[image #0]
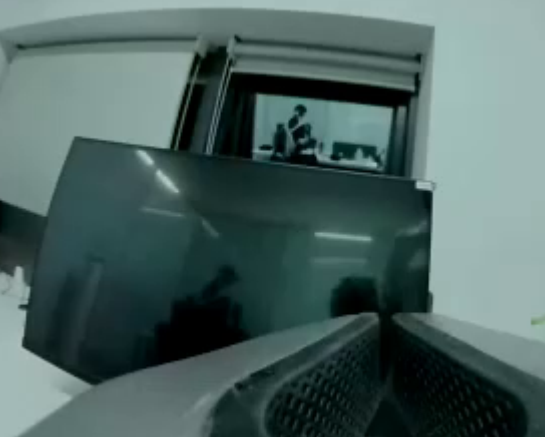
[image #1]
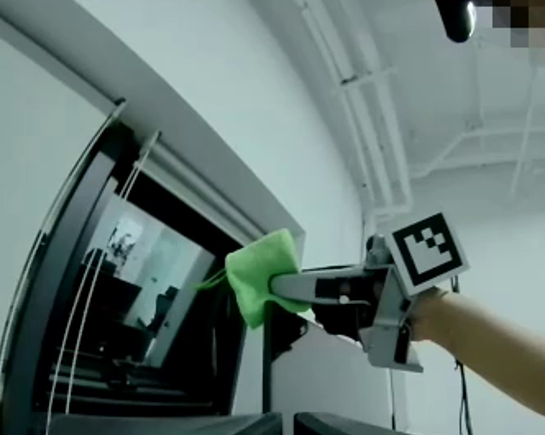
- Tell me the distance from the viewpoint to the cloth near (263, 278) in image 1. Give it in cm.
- 26.8 cm or so.
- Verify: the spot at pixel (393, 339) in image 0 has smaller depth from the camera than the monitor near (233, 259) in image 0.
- yep
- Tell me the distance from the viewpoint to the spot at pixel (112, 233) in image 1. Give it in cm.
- I'd say 73.7 cm.
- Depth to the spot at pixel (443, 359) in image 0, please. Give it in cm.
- Estimated at 7.7 cm.
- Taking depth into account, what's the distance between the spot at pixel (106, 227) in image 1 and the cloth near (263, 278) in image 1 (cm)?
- Just about 68.7 cm.
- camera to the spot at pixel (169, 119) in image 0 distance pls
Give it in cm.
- 111.3 cm.
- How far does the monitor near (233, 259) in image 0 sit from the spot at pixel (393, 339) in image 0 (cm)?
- I get 33.7 cm.
